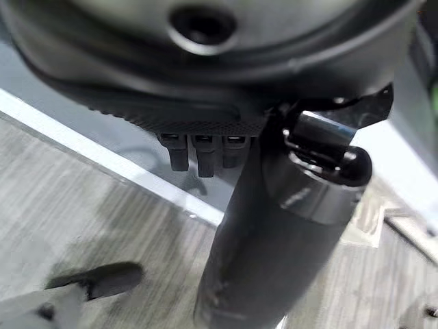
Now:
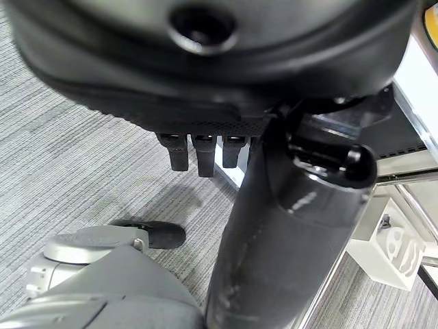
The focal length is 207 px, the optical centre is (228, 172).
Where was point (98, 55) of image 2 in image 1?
on the gripper
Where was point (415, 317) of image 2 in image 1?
[387, 261]
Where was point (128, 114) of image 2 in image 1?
on the gripper
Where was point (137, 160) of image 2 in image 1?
[64, 204]
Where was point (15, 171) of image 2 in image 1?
out of view
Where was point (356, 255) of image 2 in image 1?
hidden
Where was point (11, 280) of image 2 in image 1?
out of view
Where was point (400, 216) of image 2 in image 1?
hidden
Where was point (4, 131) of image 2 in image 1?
out of view
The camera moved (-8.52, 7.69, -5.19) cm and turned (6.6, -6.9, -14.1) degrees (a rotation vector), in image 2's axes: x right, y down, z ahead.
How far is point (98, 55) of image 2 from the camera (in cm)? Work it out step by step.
Same point in image 1: it moves with the camera, so can't triangulate
Depth: about 4.8 cm
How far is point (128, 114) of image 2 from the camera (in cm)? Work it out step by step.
Same point in image 1: it moves with the camera, so can't triangulate
Depth: about 6.1 cm
